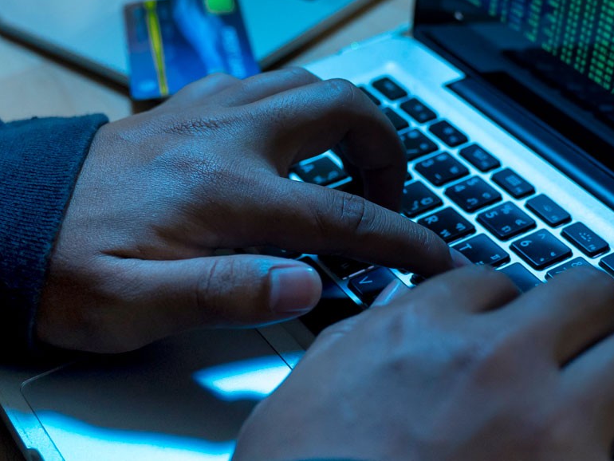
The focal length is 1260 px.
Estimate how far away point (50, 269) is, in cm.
39.7
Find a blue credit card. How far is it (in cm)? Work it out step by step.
Pixel: (186, 41)
Edges: (127, 57), (242, 26)
Span in pixels = √((242 − 127)² + (57 − 26)²) = 119 px
Physical span ≈ 5.4 cm
Depth = focal length × physical span / span in pixels = 1260 × 5.4 / 119 = 57.2 cm
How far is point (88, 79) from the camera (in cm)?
58.1
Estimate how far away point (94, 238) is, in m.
0.400
